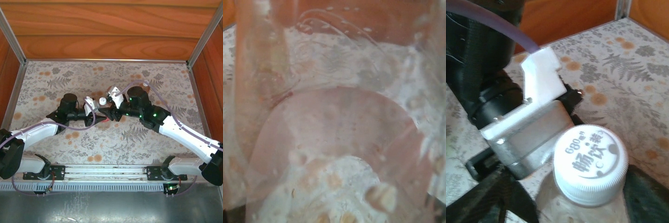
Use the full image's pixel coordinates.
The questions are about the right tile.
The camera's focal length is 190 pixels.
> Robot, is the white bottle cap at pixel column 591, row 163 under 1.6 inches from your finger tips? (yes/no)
Yes
